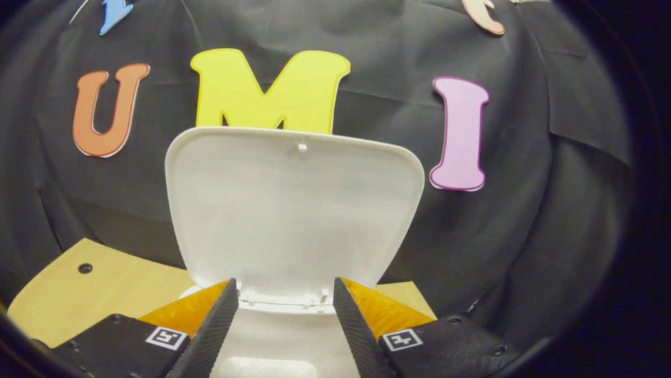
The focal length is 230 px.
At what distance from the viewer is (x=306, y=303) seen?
0.204 meters

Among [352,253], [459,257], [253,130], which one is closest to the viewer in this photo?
[253,130]

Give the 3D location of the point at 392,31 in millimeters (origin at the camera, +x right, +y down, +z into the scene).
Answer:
(159, -411, 404)

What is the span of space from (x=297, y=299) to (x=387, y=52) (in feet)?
1.774

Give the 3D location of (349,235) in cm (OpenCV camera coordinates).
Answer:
(1.2, 4.3, 18.2)

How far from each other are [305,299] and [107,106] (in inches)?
26.89

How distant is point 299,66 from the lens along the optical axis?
398mm

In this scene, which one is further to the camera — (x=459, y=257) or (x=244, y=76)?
(x=459, y=257)

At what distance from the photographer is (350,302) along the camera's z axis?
0.111m

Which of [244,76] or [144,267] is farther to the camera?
[144,267]

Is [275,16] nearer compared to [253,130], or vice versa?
[253,130]

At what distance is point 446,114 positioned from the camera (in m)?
0.452

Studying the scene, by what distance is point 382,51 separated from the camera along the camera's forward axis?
41.7cm

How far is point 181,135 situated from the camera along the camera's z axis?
119mm

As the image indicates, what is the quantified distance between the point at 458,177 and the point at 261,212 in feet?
1.564

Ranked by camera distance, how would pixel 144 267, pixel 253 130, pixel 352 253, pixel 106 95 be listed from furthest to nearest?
pixel 144 267 > pixel 106 95 > pixel 352 253 > pixel 253 130

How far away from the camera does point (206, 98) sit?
389 millimetres

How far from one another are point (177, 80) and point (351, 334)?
1.894 ft

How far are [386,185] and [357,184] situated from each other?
22 mm

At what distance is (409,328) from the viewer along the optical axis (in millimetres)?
79

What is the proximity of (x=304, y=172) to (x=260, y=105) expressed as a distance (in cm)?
33.9

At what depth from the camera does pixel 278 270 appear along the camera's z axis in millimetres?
190

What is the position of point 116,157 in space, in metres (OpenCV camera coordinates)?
(-0.548, -0.090, 0.375)
